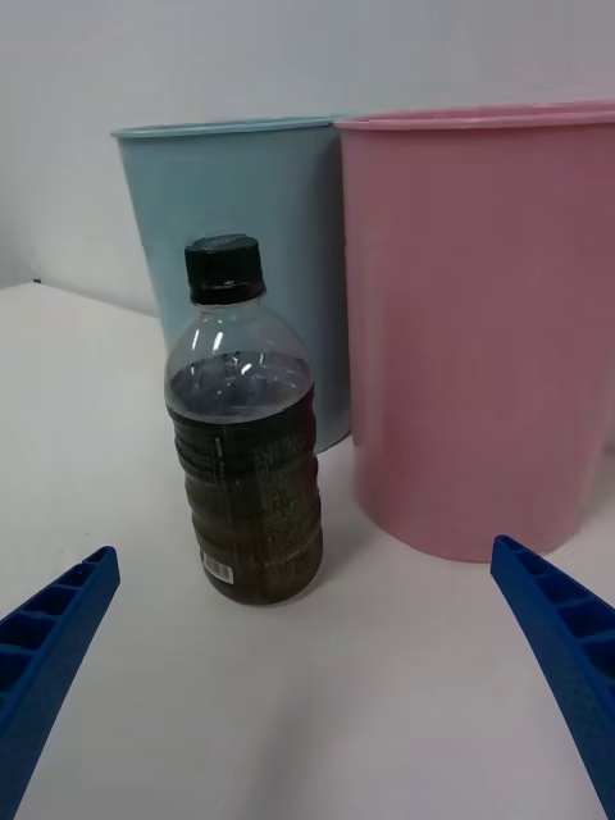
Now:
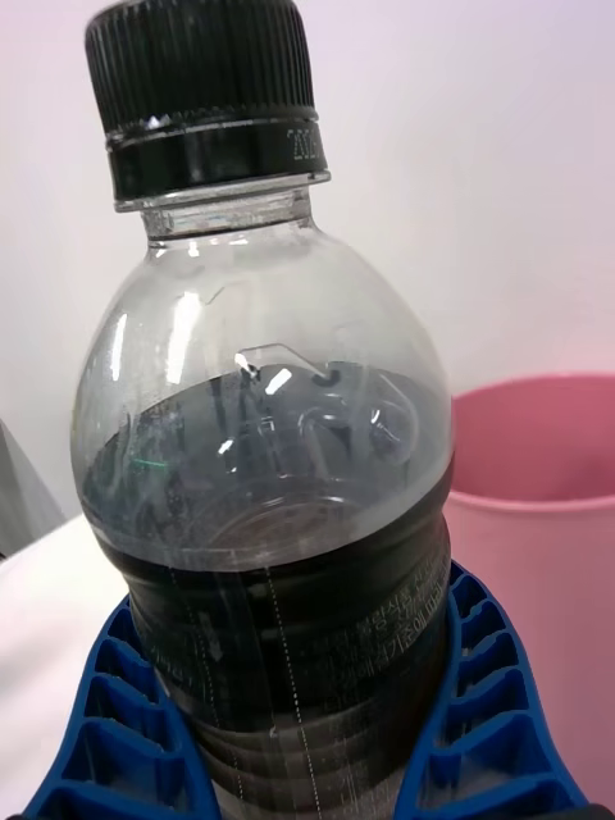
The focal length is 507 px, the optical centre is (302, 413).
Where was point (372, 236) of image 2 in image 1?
out of view
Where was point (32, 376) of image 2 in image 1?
out of view
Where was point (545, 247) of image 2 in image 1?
out of view
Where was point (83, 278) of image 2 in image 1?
out of view
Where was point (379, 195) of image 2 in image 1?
out of view
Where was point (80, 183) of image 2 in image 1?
out of view
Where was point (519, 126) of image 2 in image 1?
out of view
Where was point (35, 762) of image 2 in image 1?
out of view
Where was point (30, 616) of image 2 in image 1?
out of view
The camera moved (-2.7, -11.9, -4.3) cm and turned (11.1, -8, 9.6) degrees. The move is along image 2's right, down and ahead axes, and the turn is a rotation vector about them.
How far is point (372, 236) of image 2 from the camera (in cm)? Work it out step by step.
In image 1: out of view, so can't triangulate
Depth by eye ≈ 41.3 cm
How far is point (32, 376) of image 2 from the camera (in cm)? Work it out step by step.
In image 1: out of view, so can't triangulate
Depth by eye ≈ 107.5 cm
